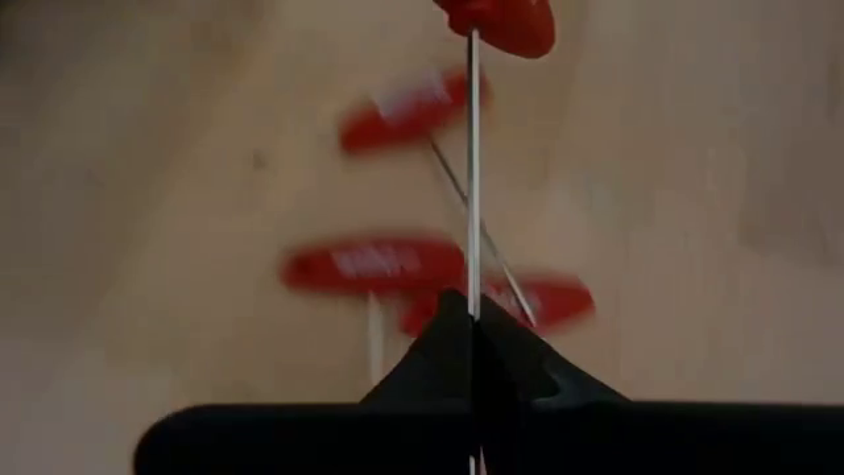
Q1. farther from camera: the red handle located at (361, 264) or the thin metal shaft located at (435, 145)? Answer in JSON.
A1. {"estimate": "thin metal shaft"}

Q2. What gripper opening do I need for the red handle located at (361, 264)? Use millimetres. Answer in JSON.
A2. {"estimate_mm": 24}

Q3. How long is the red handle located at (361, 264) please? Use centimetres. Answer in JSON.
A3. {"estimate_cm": 8.4}

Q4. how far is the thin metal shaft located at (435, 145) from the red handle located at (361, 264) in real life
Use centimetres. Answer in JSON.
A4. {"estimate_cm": 7.6}

